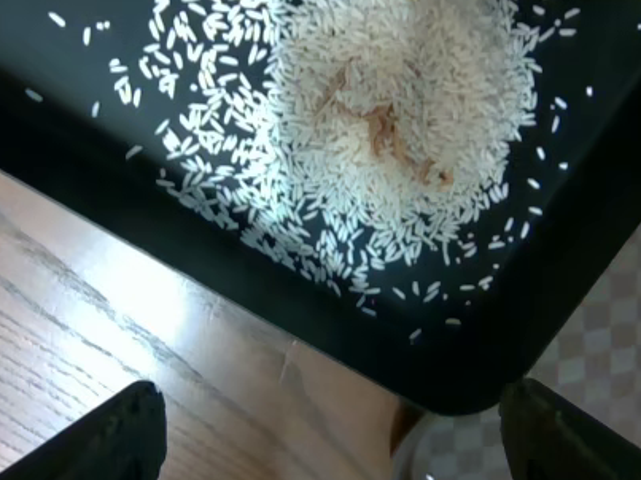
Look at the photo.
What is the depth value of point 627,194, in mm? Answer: 188
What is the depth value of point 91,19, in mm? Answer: 180
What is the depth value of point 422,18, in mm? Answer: 185
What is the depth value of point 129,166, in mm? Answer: 194
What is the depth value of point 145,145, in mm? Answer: 193
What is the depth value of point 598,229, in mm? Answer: 192
